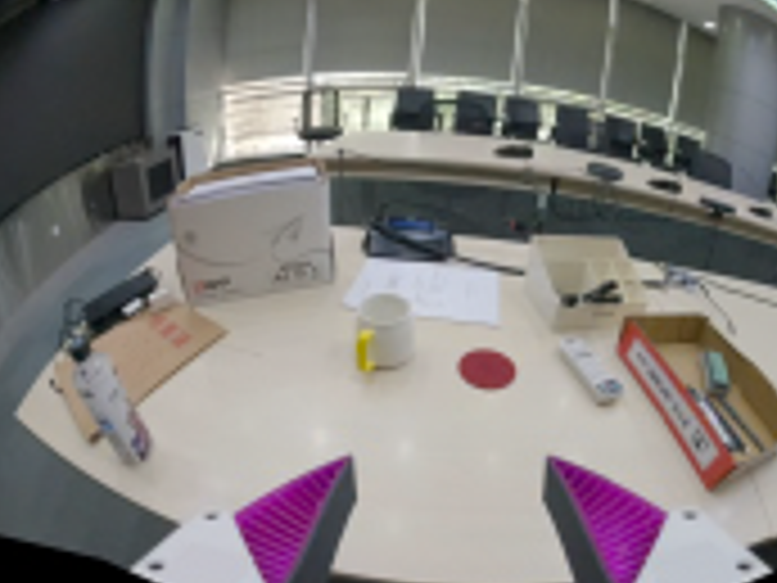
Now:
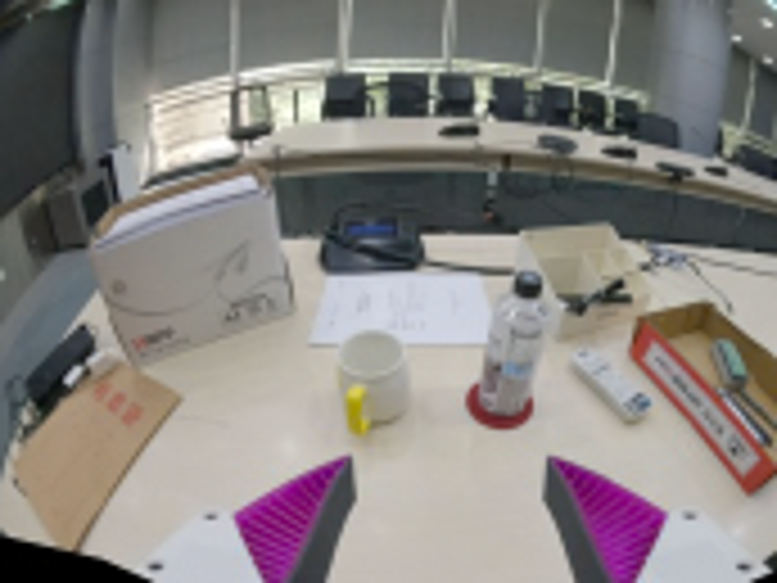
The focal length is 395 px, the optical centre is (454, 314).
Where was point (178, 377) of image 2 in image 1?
[227, 317]
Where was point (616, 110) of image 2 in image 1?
[676, 147]
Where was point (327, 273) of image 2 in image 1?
[367, 256]
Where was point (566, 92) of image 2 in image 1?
[629, 125]
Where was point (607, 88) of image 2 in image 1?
[669, 124]
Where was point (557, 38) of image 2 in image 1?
[623, 70]
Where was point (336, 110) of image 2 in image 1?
[404, 122]
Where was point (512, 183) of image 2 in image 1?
[559, 206]
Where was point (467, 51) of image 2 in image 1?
[535, 77]
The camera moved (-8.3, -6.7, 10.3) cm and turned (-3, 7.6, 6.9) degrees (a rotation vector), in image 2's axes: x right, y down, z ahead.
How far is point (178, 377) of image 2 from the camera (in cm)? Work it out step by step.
In image 1: (227, 317)
Lens distortion: too large to triangulate
Depth ≈ 48.8 cm
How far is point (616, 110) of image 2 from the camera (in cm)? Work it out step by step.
In image 1: (676, 147)
Lens distortion: too large to triangulate
Depth ≈ 517.9 cm
